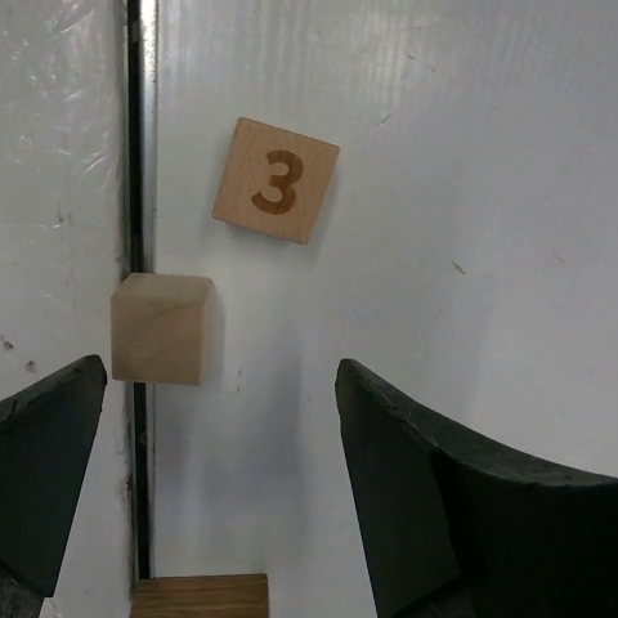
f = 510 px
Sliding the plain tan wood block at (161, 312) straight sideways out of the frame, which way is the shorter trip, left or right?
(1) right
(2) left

(2)

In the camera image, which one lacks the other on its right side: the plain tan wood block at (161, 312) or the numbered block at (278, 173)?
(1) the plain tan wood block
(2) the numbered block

(2)

